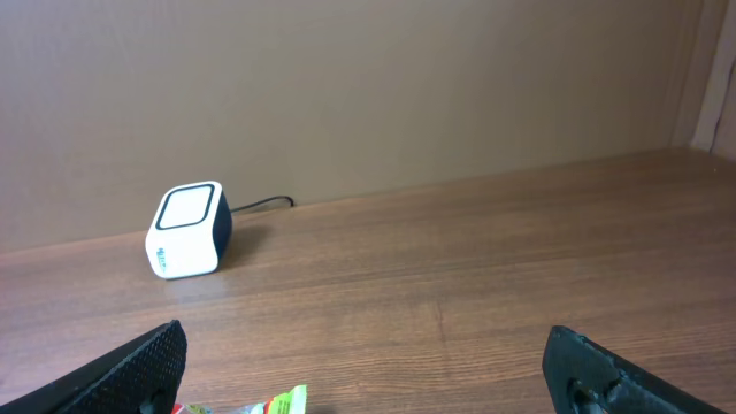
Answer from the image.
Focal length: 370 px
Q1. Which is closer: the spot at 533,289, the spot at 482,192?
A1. the spot at 533,289

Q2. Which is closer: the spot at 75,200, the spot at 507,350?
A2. the spot at 507,350

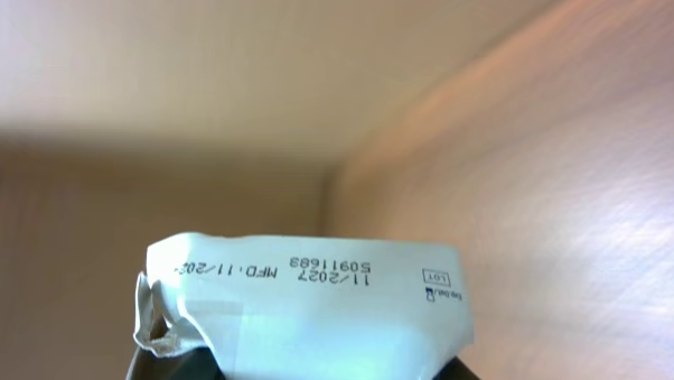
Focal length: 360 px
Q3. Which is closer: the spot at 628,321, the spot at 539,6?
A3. the spot at 628,321

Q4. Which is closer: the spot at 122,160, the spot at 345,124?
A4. the spot at 345,124

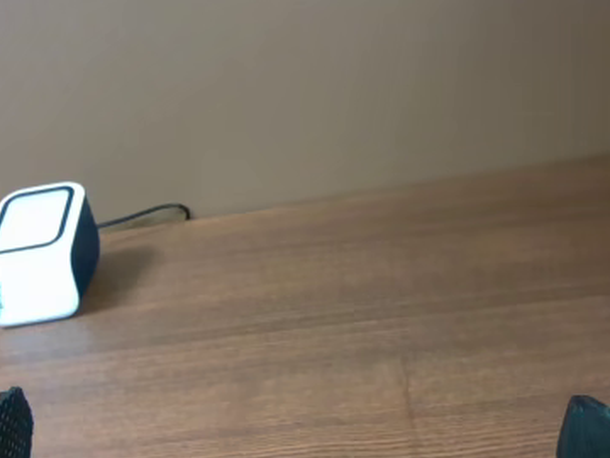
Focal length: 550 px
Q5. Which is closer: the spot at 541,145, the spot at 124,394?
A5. the spot at 124,394

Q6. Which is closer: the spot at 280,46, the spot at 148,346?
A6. the spot at 148,346

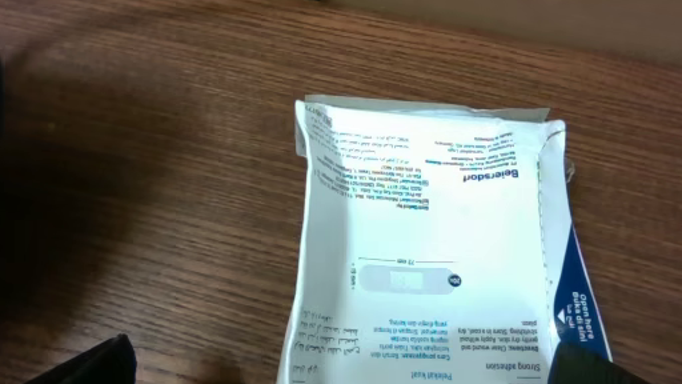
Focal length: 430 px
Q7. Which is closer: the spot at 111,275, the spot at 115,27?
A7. the spot at 111,275

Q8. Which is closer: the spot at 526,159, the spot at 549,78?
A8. the spot at 526,159

